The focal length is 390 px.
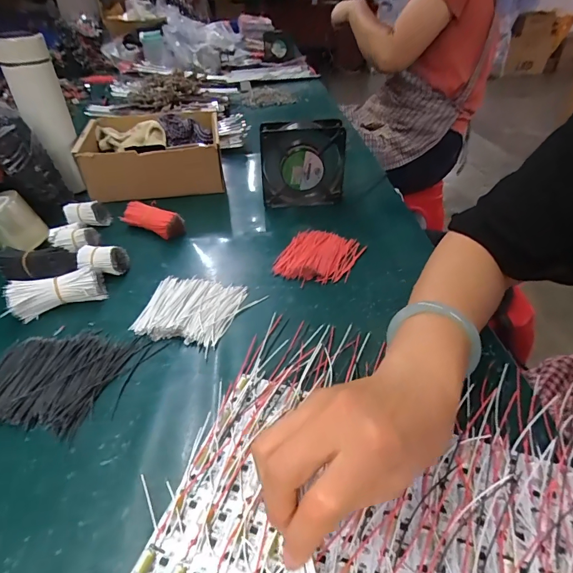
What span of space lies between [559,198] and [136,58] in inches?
59.26

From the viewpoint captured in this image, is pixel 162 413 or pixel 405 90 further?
pixel 405 90

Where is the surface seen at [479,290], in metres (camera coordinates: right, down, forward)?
(0.175, 0.004, 0.360)

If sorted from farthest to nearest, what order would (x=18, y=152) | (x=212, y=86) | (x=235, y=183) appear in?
1. (x=212, y=86)
2. (x=235, y=183)
3. (x=18, y=152)

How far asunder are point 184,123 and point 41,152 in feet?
0.761

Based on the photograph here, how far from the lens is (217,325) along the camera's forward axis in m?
0.396

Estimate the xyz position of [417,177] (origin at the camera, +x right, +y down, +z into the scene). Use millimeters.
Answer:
(384, -323, 1150)

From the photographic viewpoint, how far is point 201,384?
0.343m

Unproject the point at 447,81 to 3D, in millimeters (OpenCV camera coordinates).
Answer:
(440, -563, 1066)

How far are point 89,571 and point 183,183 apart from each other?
50.2 cm

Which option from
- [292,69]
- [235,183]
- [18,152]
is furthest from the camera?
[292,69]

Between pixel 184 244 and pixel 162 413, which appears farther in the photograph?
pixel 184 244

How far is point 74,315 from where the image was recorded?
0.411m

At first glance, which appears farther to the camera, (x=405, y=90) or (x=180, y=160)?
(x=405, y=90)

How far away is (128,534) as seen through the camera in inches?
9.96

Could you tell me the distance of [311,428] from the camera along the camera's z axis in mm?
212

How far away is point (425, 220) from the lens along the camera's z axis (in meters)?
1.287

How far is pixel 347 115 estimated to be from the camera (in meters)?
1.391

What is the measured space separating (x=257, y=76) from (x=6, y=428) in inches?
49.91

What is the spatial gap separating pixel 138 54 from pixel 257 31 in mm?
1042

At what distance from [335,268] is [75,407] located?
0.305 metres

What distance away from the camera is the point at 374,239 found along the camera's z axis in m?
0.523

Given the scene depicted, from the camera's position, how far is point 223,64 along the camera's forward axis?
1484mm
